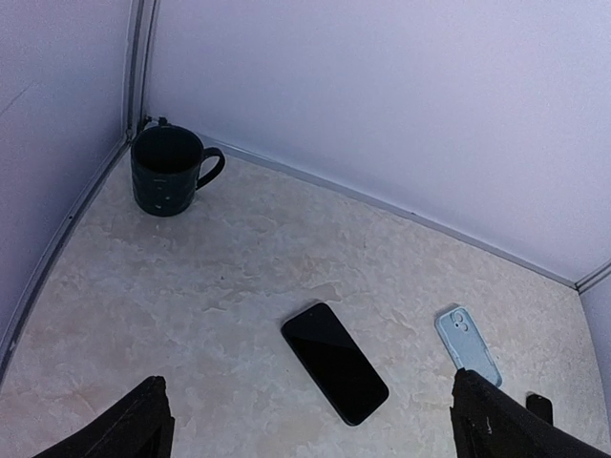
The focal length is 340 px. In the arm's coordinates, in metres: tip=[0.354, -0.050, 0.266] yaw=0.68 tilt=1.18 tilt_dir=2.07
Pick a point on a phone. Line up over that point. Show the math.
Phone: at (321, 343)
Going straight down, the gripper lands at: (209, 437)
Error right in the picture ≈ 0.118 m
Error up in the picture ≈ 0.117 m
Picture right, in the arm's axes = (cos(yaw), sin(yaw)) = (cos(0.68), sin(0.68)) = (0.778, 0.629)
Picture up, in the arm's axes = (-sin(yaw), cos(yaw)) = (-0.629, 0.778)
Move = error right * picture right + error up * picture up = 0.118 * (0.778, 0.629) + 0.117 * (-0.629, 0.778) = (0.018, 0.165) m
Target = tip + move = (0.354, -0.050) + (0.018, 0.165) = (0.372, 0.115) m
Distance to move = sqrt(0.018^2 + 0.165^2) = 0.166 m
Lined up already (within 0.02 m)? 0.166 >= 0.02, so no
